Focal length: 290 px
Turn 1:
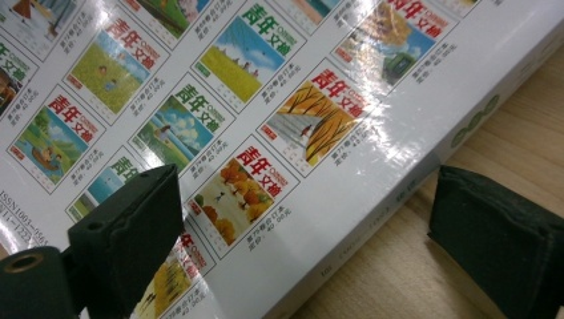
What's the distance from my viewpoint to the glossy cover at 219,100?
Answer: 4.8 inches.
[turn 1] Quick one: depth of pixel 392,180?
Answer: 3.8 inches.
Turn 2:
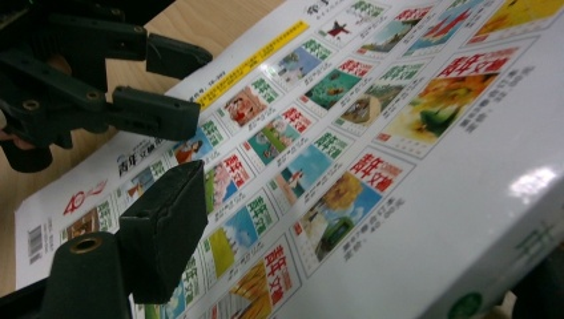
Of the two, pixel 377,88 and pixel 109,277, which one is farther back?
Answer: Pixel 377,88.
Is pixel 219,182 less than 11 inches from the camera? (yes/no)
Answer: Yes.
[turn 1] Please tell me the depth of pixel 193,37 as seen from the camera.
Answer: 5.1 inches.
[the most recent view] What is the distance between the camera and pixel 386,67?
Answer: 5.0 inches.
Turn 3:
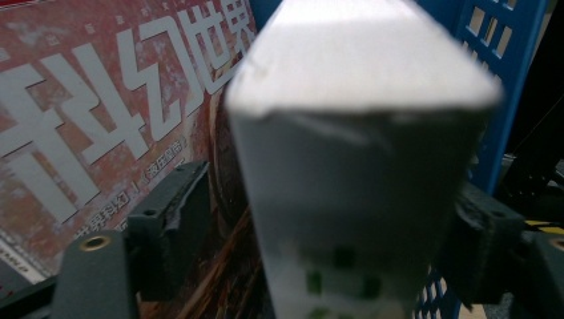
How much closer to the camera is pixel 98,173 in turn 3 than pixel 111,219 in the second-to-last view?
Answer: 2.3 inches.
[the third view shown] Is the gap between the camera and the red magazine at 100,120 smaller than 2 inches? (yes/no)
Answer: No.
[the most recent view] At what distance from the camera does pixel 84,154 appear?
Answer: 3.5 inches.
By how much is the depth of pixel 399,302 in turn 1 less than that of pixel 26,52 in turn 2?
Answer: 2.3 inches.
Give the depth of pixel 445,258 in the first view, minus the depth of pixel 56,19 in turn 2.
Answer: -2.4 inches.
